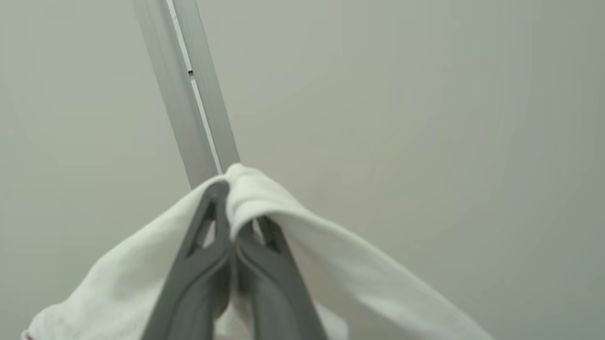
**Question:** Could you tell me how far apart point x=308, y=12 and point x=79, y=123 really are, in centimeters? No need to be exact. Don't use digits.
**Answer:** Thirty-six centimetres

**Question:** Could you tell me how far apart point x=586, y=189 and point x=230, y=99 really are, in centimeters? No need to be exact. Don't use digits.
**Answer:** Thirty-six centimetres

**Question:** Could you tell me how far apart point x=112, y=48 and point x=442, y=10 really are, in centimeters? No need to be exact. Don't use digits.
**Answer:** Thirty-nine centimetres

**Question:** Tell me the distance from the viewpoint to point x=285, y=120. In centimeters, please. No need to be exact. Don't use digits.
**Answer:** Forty-nine centimetres

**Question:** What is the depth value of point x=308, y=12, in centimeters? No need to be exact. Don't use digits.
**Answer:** Forty-five centimetres

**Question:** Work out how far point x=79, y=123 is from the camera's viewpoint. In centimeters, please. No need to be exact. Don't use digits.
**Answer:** Fifty-six centimetres

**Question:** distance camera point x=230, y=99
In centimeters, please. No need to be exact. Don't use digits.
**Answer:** Fifty centimetres

